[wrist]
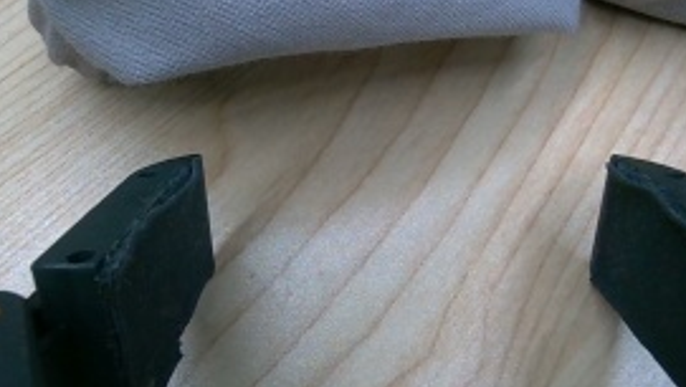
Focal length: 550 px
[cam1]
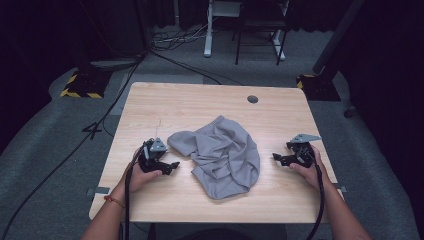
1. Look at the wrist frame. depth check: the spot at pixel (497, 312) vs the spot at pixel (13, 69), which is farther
Of the spot at pixel (497, 312) and the spot at pixel (13, 69), the more remote from the camera is the spot at pixel (13, 69).
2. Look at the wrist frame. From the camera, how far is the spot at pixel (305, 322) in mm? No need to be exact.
The spot at pixel (305, 322) appears at a camera distance of 103 mm.
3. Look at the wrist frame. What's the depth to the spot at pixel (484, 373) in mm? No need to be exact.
The z-distance from the camera to the spot at pixel (484, 373) is 98 mm.
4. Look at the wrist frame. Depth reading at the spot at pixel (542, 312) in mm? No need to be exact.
The z-distance from the camera to the spot at pixel (542, 312) is 103 mm.
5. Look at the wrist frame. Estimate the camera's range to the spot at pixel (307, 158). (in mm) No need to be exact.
The estimated depth of the spot at pixel (307, 158) from the camera is 119 mm.
